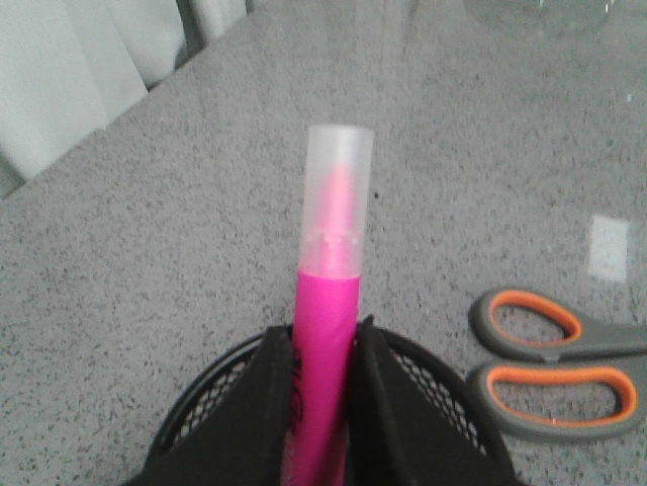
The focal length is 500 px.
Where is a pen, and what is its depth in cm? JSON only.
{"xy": [338, 167], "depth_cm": 10.0}
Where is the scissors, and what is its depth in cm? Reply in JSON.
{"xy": [596, 351], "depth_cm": 24.2}
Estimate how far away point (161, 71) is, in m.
0.497
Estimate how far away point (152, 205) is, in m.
0.339
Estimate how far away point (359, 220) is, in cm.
10.3
